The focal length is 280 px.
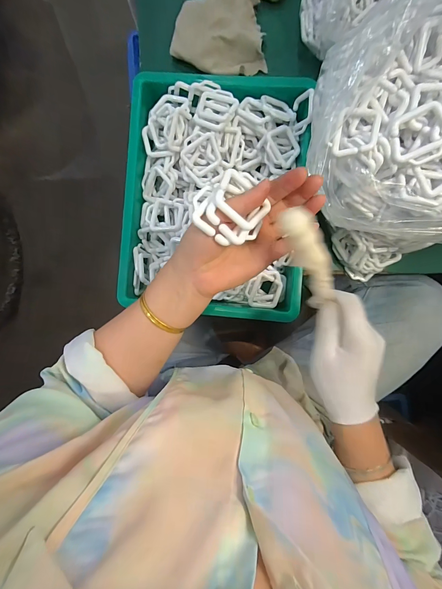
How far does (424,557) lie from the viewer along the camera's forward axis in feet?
0.90

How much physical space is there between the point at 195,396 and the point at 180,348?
1.010 feet

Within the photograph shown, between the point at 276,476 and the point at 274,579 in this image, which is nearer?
the point at 274,579

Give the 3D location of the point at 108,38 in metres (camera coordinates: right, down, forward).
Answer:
(-0.571, -1.302, 1.416)

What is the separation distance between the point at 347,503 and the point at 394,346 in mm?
327

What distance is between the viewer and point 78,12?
131.5 centimetres

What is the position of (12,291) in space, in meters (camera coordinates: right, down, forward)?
(-0.966, -0.015, 1.286)

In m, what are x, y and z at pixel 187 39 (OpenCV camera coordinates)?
(-0.056, -0.423, 0.462)

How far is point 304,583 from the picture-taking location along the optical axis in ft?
0.51

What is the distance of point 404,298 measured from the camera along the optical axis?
0.46 m

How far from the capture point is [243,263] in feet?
0.94

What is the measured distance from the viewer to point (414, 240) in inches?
14.50

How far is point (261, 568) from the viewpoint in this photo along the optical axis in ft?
0.56

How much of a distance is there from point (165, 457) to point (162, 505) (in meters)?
0.03

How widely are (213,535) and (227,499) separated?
23mm

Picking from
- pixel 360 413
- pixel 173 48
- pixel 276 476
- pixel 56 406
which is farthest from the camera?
pixel 173 48

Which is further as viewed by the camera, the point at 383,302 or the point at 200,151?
the point at 383,302

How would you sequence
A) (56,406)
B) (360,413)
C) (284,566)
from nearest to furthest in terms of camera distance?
(284,566) < (56,406) < (360,413)

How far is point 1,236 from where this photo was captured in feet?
4.53

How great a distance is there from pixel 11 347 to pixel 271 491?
5.180 feet

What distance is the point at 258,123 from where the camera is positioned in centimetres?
39.2

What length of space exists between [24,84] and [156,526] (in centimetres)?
191.6

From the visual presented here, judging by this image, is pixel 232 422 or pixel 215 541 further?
pixel 232 422
